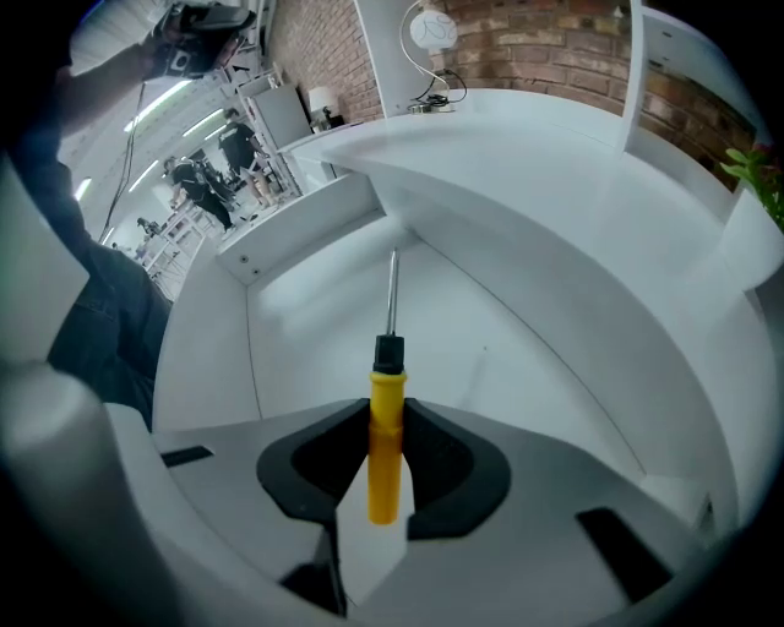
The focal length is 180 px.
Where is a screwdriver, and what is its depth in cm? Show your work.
Location: (387, 366)
Endpoints: (371, 386), (403, 387)
Span in pixels = sqrt((403 - 371)^2 + (387 - 386)^2) = 32 px
Real span: about 1.7 cm
Distance from the camera = focal length * real span / span in pixels = 180 * 1.7 / 32 = 9.6 cm
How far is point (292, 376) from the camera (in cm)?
18.7
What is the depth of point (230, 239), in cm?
221.6
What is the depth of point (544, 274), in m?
0.113
